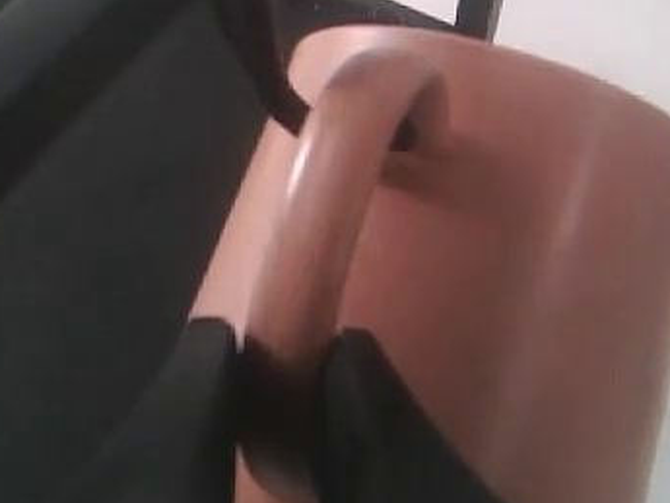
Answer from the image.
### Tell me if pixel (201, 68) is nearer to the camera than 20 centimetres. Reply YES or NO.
NO

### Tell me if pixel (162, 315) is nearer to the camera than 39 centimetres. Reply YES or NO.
YES

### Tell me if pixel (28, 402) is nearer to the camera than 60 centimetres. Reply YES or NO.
YES

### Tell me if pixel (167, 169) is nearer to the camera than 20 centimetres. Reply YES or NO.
NO

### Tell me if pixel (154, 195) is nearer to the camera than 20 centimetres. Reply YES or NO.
NO

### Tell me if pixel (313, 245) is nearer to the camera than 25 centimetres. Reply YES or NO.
YES

